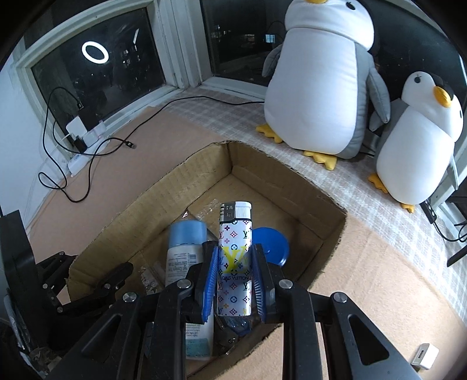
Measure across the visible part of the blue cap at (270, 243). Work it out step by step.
Physical span ≈ 4.4 cm
Opposite edges: (258, 227), (285, 261)
Span in the image = √((285 − 258)² + (261 − 227)²) = 43 px
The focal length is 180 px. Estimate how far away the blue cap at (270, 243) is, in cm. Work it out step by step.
Depth = focal length × physical span ÷ span in the image = 180 × 4.4 ÷ 43 = 18.4 cm
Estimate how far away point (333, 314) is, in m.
0.057
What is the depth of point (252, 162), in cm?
21.0
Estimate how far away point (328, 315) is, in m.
0.061
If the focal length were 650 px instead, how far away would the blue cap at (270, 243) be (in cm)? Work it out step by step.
Depth = focal length × physical span ÷ span in the image = 650 × 4.4 ÷ 43 = 66.5 cm
